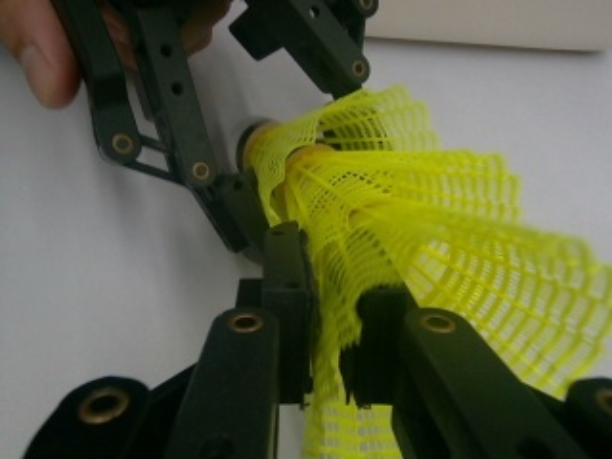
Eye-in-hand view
front-most of the point at <463, 352>, the point at <475, 92>	the point at <463, 352>
d(the point at <48, 354>, the point at <12, 96>)	11 centimetres
measured depth of the point at <538, 144>	24 centimetres
the point at <538, 144> ↔ the point at <113, 85> distance	22 centimetres
